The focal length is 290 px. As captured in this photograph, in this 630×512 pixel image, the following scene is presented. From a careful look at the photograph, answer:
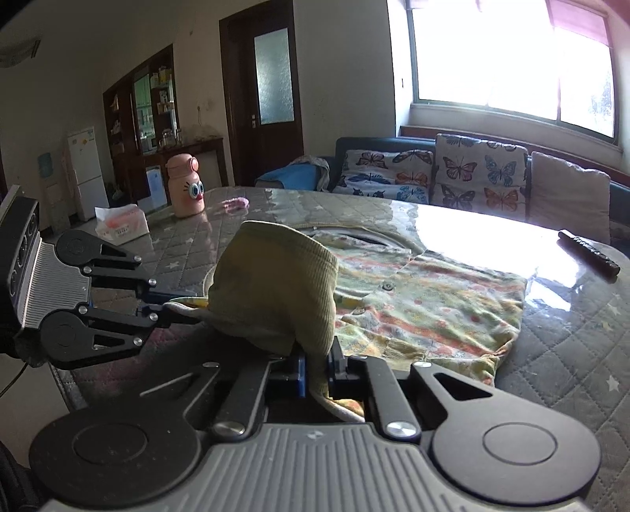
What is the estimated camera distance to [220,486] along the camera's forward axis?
39 millimetres

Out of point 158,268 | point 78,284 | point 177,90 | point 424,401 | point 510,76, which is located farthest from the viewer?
point 177,90

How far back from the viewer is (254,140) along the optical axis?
277.2 cm

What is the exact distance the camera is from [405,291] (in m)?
0.340

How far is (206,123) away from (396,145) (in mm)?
2016

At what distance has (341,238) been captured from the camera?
0.473 meters

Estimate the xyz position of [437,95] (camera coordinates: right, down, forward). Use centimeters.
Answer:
(113.5, -163.7, 216.9)

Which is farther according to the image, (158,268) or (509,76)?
(509,76)

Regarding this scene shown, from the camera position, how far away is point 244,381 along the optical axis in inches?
3.10

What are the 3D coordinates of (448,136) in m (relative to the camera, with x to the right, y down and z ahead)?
(0.844, -0.858, 1.565)

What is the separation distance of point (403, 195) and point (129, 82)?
4352mm

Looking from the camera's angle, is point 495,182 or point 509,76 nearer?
point 495,182

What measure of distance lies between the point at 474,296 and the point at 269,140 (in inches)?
110.15

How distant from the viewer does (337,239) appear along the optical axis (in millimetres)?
474

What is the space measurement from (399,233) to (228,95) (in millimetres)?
2715

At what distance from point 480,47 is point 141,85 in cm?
435.4

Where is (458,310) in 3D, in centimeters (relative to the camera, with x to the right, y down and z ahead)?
(15.7, 4.1, 29.0)

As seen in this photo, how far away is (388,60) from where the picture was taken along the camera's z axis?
1.635 metres

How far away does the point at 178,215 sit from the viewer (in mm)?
673

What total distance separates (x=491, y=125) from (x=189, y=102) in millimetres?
3038

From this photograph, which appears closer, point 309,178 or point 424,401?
point 424,401

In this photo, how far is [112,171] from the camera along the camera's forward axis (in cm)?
392.6

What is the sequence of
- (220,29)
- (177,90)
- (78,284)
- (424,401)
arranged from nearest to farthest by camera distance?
1. (424,401)
2. (78,284)
3. (220,29)
4. (177,90)
